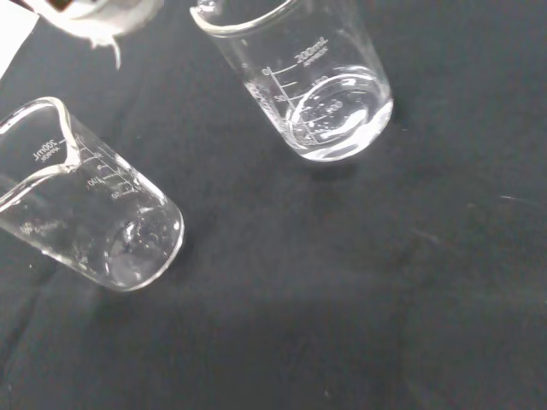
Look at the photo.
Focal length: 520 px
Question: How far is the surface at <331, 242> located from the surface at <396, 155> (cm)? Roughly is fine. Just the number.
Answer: 6

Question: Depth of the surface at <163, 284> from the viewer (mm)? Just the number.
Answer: 291

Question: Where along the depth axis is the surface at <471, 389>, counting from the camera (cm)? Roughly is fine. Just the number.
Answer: 19

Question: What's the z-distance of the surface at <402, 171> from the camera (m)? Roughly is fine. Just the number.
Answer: 0.26

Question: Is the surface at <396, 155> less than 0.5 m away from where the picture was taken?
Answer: yes

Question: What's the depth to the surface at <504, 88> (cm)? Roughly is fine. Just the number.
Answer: 26

